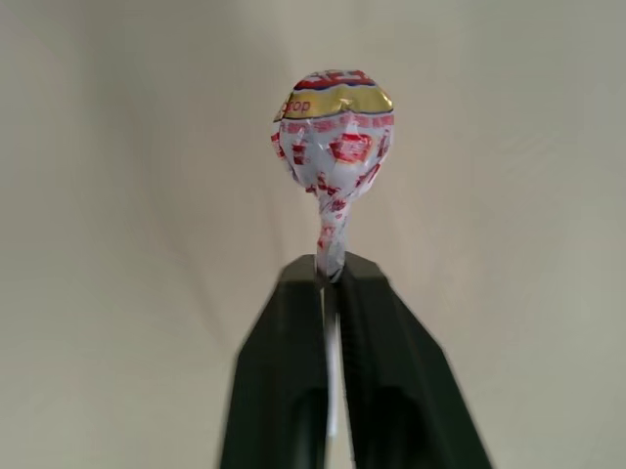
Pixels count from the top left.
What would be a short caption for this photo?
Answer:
Gripper holding a wrapped lollipop
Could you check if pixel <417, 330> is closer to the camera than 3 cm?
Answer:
no
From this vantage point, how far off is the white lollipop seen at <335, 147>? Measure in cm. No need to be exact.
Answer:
8
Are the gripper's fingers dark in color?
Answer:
Yes, the gripper's fingers are dark.
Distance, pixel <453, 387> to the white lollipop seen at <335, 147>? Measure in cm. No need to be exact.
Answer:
5
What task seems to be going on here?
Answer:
A gripper seems to be picking up or holding a lollipop by its stick.
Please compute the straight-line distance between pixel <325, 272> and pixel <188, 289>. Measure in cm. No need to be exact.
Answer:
7
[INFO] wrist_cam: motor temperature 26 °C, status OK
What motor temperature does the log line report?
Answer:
The log line reports a motor temperature of 26 °C.
